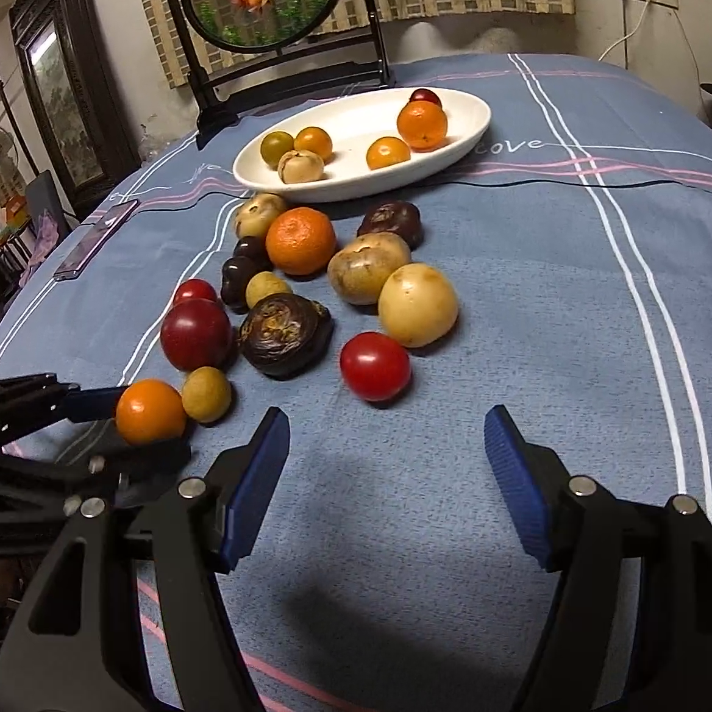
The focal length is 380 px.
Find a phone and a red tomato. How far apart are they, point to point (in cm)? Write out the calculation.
Phone: pixel (96, 240), depth: about 37.5 cm
Red tomato: pixel (375, 366), depth: about 14.9 cm
Difference across the image: about 39.8 cm
Depth difference = 37.5 - 14.9 = 22.6 cm
Total distance = sqrt(difference across the image^2 + depth difference^2) = sqrt(39.8^2 + 22.6^2) = 45.8 cm
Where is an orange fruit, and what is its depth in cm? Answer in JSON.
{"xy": [151, 411], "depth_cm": 14.4}
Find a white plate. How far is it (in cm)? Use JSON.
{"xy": [358, 121], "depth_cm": 40.1}
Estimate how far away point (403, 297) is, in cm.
16.0
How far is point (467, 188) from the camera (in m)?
0.263
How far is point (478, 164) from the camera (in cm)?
28.4
